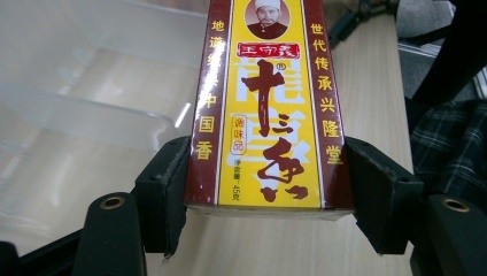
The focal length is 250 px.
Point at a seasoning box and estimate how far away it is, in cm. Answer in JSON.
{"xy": [268, 168], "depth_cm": 8.8}
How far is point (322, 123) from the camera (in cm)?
9.6
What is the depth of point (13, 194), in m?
0.180
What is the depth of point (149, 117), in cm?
15.6
